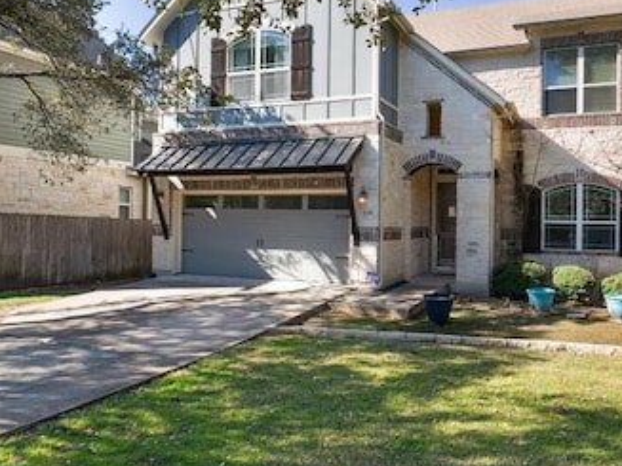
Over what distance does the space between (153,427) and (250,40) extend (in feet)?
41.4

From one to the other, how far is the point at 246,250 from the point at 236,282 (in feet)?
3.58

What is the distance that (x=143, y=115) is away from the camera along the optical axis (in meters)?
13.3

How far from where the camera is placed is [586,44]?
15201mm

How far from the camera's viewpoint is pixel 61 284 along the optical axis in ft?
50.4

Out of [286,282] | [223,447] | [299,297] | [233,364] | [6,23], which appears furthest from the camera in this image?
[286,282]

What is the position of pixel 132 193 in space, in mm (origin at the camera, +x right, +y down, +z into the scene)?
(-6505, -1432, 22357)

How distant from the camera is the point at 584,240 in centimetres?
1513

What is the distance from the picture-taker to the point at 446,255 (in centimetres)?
1727

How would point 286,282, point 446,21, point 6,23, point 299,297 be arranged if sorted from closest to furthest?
point 6,23 < point 299,297 < point 286,282 < point 446,21

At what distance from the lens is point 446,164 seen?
49.7ft

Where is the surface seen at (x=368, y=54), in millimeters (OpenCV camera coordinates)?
(1375, -4227, 14416)

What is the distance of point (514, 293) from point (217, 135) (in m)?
8.60

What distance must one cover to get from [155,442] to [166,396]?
138 centimetres

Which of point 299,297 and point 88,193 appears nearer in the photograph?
point 299,297

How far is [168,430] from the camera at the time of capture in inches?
211

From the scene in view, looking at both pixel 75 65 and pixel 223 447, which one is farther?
pixel 75 65

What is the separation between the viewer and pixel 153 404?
6.14 metres

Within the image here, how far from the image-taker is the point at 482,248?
47.8 ft

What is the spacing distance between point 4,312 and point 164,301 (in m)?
2.96

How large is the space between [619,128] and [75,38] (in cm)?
1241

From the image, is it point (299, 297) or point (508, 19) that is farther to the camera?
point (508, 19)

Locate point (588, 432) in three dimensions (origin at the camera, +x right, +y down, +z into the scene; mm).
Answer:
(2517, 1810, 5297)
